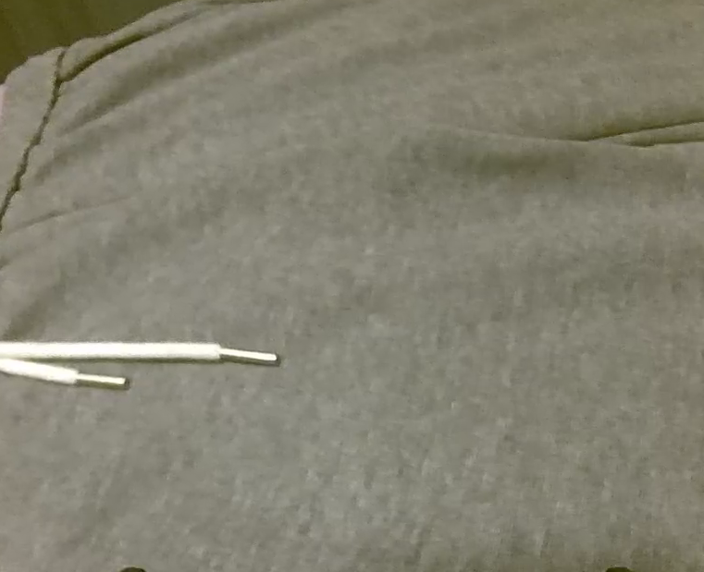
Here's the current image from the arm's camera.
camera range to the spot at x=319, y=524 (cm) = 21.0
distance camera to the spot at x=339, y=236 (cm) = 27.2
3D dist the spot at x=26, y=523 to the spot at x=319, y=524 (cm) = 11.0
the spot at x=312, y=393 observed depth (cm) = 23.8
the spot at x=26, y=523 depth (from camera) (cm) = 22.2
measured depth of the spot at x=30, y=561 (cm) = 21.3
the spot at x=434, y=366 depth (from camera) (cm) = 23.6
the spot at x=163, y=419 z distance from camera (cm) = 24.2
